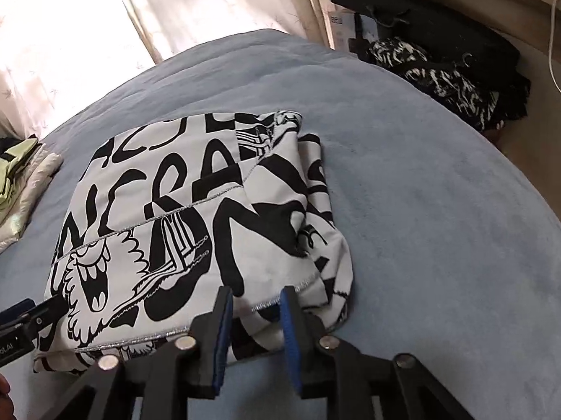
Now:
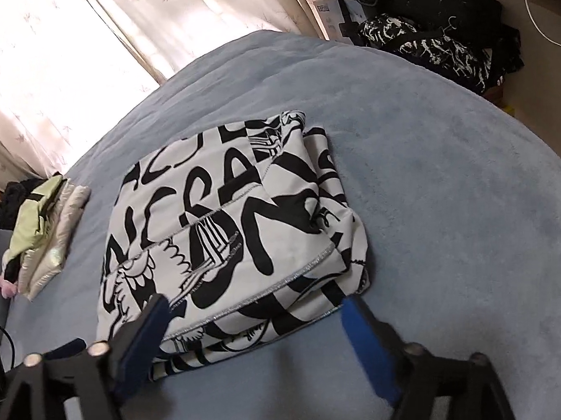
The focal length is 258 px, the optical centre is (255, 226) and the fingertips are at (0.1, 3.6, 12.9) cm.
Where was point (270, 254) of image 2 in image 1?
[242, 271]
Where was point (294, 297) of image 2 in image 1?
[262, 325]
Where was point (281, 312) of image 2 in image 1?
[246, 339]
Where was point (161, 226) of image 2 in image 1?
[124, 214]
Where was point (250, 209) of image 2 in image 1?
[225, 212]
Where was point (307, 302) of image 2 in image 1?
[275, 331]
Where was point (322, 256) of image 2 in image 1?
[303, 284]
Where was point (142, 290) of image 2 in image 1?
[93, 284]
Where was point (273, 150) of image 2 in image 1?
[260, 150]
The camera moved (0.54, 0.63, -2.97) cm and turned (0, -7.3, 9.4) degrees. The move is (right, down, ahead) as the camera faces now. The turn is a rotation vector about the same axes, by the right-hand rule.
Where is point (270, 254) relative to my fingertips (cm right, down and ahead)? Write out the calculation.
In image 1: (242, 271)
Lens distortion: small
With the camera's turn undone = (242, 271) rotated by (0, 7.3, -9.4) degrees = (282, 270)
Disparity in y = 270 − 254 = 16 px
Pixels from centre = 270 − 226 = 44 px
Depth = (focal length × move down − pixels from centre × move ahead) ÷ disparity = (258 × 0.63 − 44 × (-2.97)) ÷ 16 = (162.54 − (-130.68)) ÷ 16 = 293.22 ÷ 16 = 18.3 cm
Right of the camera = (x − centre x) × depth ÷ focal length = (270 − 255) × 18.3 ÷ 258 = 1.1 cm
Down from the camera = (y − centre y) × depth ÷ focal length = (254 − 226) × 18.3 ÷ 258 = 2.0 cm
Offset = (right, down, depth) − fingertips = (1.1, 2.0, 18.3) − (0.1, 3.6, 12.9) = (1.0, -1.6, 5.4) cm
Is that point where the fingertips would close? no
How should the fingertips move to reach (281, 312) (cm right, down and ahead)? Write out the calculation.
In image 1: (246, 339)
Lens distortion: too large to triangulate
Depth ≈ 17.7 cm
Right of the camera ≈ 1.9 cm
Down from the camera ≈ 6.2 cm
Offset = (right, down, depth) − fingertips = (1.9, 6.2, 17.7) − (0.1, 3.6, 12.9) = (1.8, 2.6, 4.8) cm
Is that point where the fingertips would close? no
